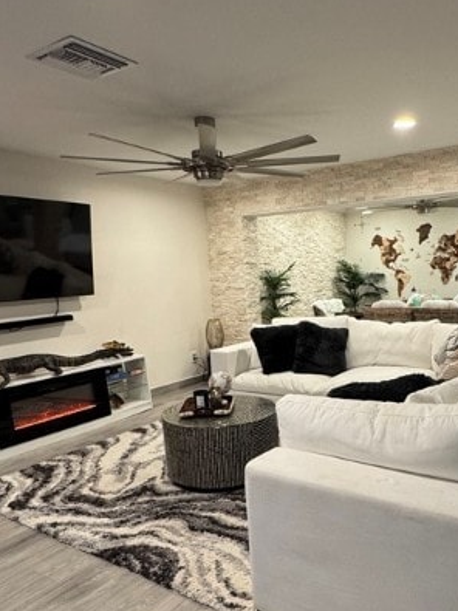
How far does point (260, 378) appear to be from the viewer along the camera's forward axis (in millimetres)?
4237

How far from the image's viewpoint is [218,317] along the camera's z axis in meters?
6.54

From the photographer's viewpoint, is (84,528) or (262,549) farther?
(84,528)

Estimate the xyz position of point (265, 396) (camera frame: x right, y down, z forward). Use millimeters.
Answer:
(339, 828, 4173)

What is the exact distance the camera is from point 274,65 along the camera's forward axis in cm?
288

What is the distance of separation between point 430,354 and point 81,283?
3420 mm

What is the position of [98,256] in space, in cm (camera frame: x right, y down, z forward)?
(-128, -45, 536)

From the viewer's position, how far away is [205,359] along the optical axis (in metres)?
6.47

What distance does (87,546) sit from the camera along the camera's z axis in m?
2.48

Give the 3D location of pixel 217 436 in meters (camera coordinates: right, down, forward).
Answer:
(-0.06, 0.82, 2.88)

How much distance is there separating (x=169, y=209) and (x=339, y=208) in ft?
6.60

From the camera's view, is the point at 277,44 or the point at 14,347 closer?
the point at 277,44

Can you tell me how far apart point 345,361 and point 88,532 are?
8.60 feet

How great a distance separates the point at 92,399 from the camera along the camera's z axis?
4861 millimetres

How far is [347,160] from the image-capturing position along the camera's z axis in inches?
201

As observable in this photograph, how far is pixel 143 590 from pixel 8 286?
128 inches

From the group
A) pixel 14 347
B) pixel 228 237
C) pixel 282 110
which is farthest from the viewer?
pixel 228 237

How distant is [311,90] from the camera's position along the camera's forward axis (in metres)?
3.23

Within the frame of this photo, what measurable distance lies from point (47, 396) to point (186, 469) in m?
2.16

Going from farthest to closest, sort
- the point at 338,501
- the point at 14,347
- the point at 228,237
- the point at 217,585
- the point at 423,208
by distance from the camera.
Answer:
the point at 423,208 → the point at 228,237 → the point at 14,347 → the point at 217,585 → the point at 338,501

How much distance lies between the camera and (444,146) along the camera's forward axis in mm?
4558

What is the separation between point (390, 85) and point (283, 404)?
231cm

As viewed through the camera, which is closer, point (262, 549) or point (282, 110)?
point (262, 549)
